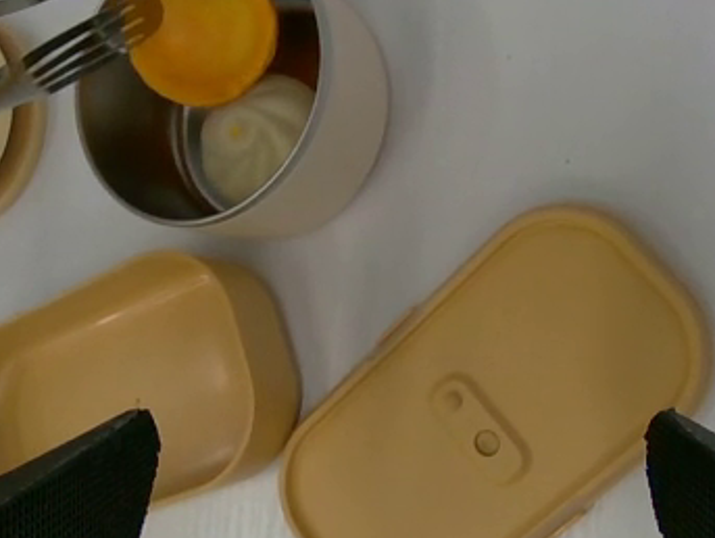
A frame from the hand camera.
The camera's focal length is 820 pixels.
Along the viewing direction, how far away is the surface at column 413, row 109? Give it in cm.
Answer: around 35 centimeters
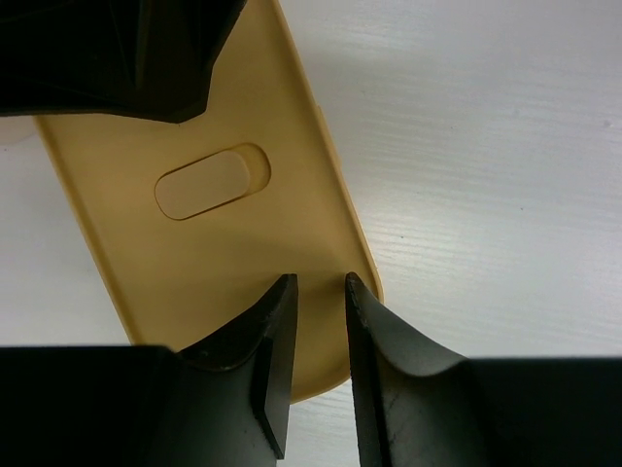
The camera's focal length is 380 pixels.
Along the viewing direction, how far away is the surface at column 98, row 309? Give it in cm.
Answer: around 20 centimeters
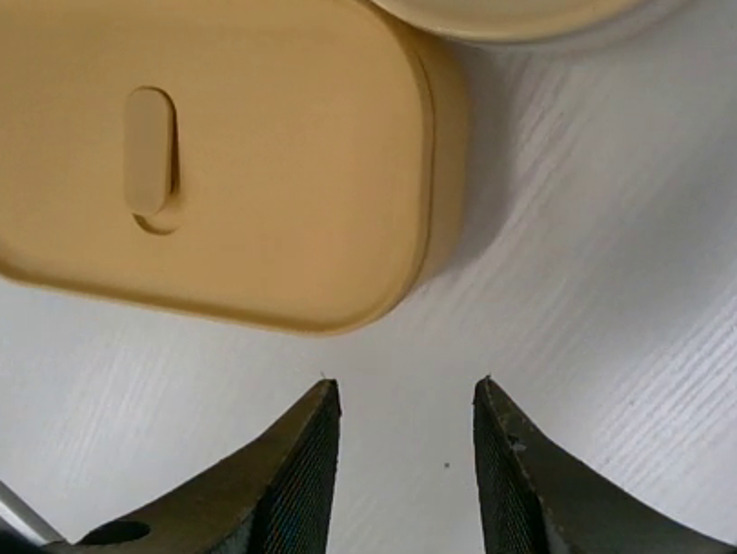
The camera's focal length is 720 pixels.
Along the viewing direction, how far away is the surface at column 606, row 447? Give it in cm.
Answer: around 24 centimeters
